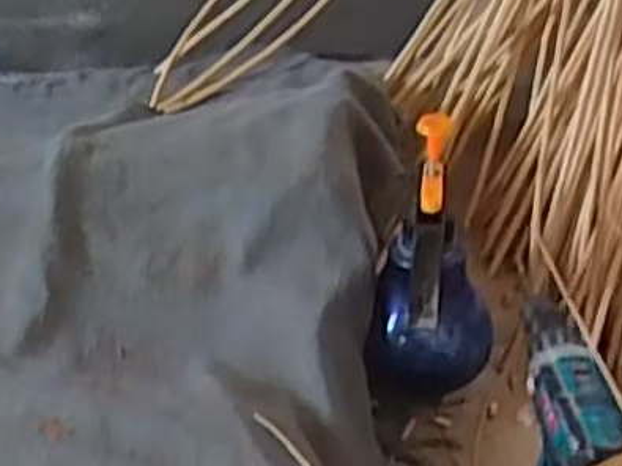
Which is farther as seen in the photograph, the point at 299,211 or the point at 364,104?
the point at 364,104

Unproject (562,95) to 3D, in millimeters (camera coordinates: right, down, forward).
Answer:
(289, -160, 1256)

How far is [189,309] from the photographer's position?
100.4 cm

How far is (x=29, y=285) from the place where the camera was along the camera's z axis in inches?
39.57

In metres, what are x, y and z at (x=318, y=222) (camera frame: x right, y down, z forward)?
(0.007, -0.010, 1.013)

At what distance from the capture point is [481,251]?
4.188 feet

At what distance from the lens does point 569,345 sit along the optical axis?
86.4cm

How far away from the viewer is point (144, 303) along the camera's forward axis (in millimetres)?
1003

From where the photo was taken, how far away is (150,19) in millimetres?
1405

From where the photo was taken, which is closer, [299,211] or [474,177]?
[299,211]

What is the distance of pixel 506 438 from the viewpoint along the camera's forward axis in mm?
1023

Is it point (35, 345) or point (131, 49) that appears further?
point (131, 49)

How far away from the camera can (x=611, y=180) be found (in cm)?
122.9

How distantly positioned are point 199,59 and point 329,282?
47.5cm

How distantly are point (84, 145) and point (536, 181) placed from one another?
0.540 meters

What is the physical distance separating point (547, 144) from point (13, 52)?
73.2cm

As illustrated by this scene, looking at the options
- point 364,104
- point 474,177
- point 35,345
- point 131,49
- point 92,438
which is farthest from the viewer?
point 131,49

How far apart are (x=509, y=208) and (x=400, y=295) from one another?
0.366 meters

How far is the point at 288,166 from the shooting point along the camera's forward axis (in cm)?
103.1

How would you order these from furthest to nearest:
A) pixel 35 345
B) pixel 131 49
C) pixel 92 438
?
1. pixel 131 49
2. pixel 35 345
3. pixel 92 438

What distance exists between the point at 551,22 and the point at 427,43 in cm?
14.0

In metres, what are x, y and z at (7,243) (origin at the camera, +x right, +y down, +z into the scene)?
(-0.308, 0.010, 1.017)
